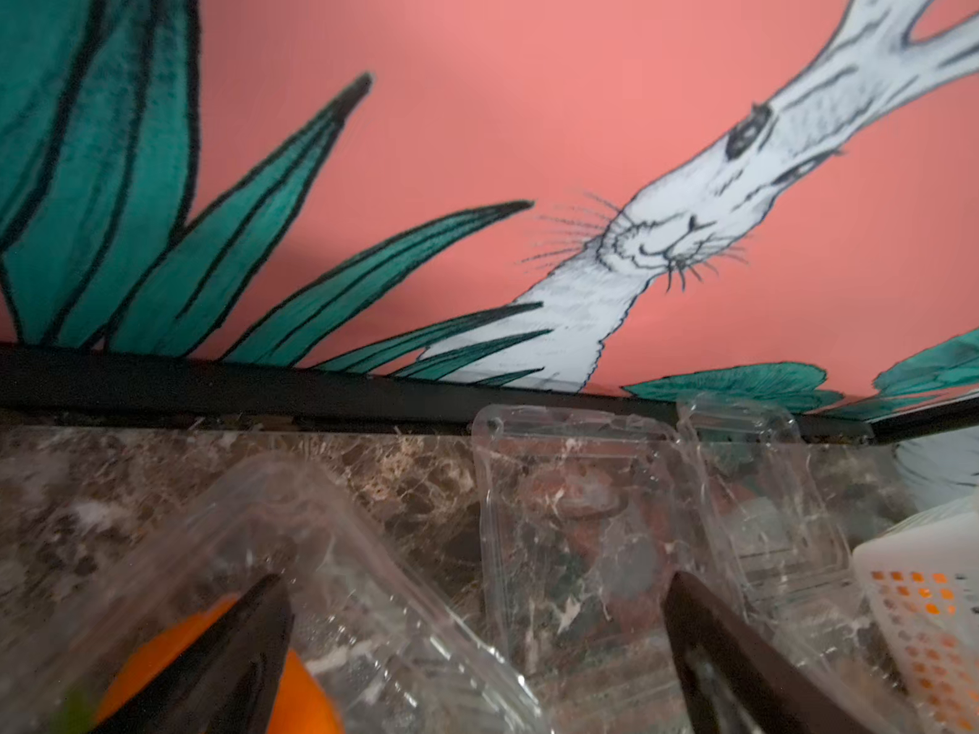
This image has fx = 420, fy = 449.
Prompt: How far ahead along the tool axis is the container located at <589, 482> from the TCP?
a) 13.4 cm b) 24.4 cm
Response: a

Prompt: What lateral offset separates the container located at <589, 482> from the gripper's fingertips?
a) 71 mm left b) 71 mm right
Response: b

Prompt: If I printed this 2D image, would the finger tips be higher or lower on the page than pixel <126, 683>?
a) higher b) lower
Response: a

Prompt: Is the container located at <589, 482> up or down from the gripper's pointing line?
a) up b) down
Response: b

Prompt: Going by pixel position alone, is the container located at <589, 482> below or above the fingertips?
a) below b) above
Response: b

